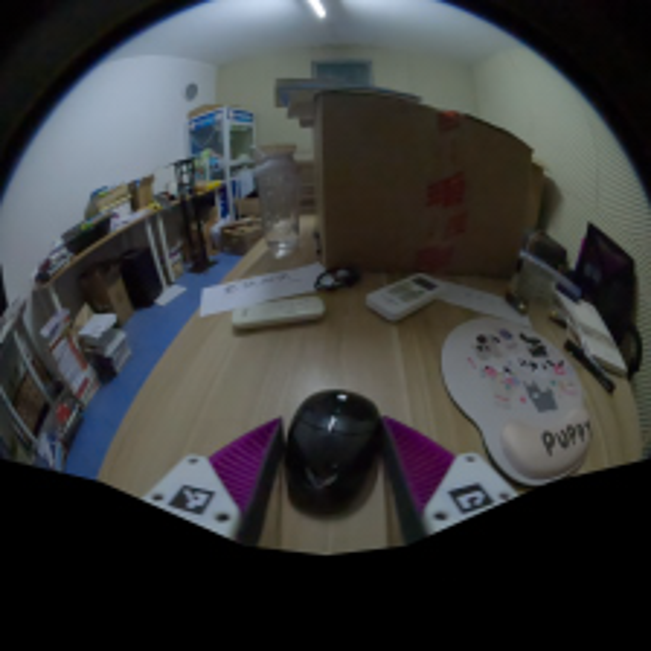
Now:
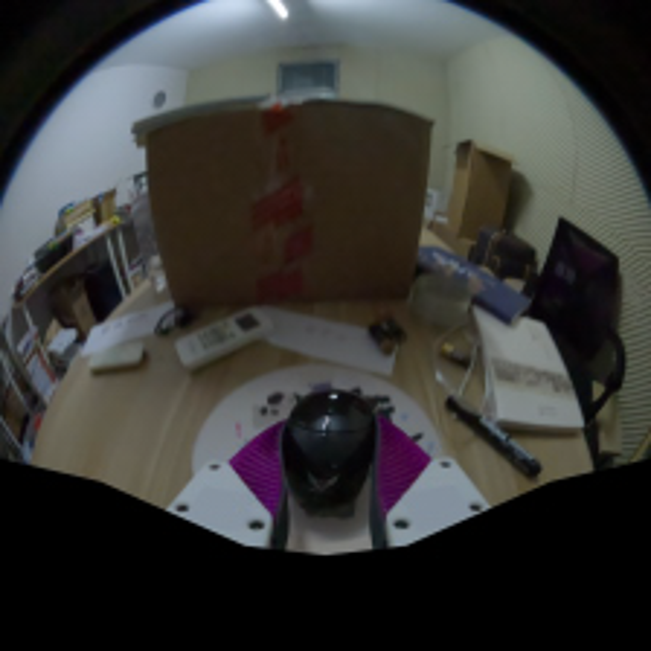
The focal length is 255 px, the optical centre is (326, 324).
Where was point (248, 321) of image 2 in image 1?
[424, 282]
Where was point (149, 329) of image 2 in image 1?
[307, 288]
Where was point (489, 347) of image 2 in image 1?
[573, 315]
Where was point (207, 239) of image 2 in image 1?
[383, 206]
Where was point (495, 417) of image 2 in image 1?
[590, 353]
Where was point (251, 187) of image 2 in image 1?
[429, 170]
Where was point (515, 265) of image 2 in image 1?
[551, 265]
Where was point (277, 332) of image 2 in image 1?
[446, 295]
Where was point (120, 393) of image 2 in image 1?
[309, 348]
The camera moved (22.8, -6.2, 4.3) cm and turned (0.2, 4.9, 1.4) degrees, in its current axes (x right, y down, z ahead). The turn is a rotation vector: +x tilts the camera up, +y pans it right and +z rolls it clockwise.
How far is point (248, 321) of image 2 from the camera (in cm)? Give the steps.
Same point in image 1: (424, 282)
Lens distortion: too large to triangulate
Estimated depth ~ 34.2 cm
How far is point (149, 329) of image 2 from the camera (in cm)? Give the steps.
Same point in image 1: (307, 288)
Lens distortion: too large to triangulate
Estimated depth ~ 35.0 cm
